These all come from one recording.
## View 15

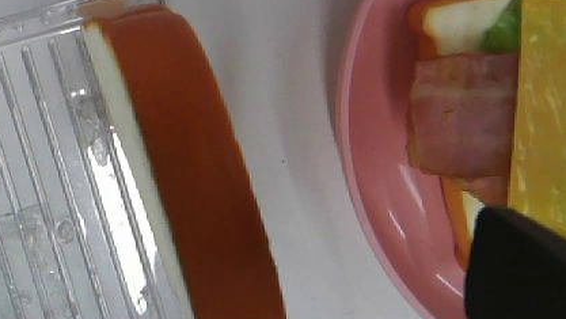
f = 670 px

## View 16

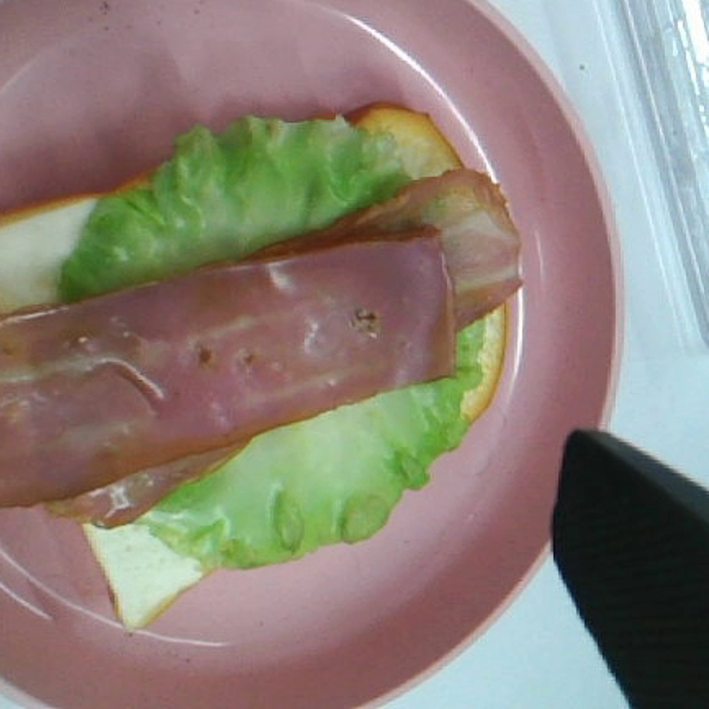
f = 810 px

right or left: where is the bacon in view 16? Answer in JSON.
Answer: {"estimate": "left"}
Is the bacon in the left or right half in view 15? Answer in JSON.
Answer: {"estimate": "right"}
